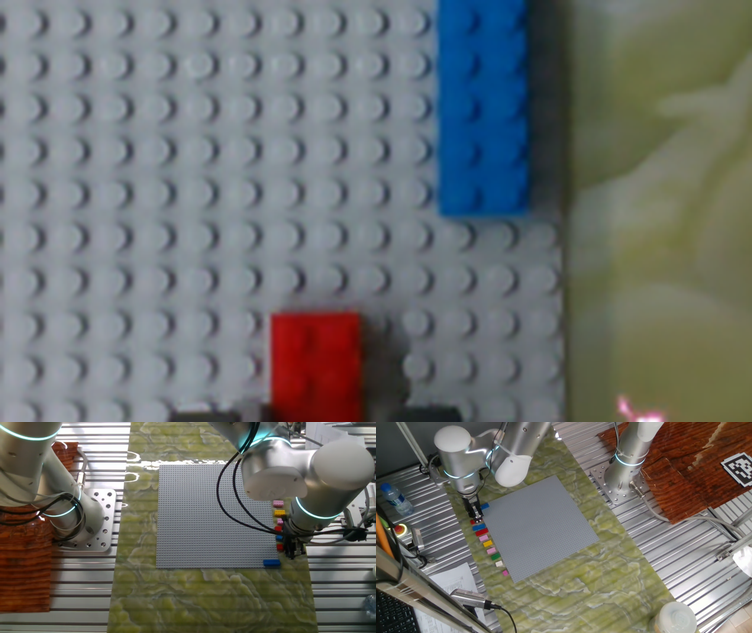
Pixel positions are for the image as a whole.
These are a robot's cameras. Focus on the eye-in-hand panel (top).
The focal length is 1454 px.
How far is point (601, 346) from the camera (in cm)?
27.0
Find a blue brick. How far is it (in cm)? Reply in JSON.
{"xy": [485, 84], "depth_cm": 26.4}
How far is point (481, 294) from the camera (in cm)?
26.9
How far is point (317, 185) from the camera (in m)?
0.269
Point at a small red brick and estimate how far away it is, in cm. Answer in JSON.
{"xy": [320, 365], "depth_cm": 25.8}
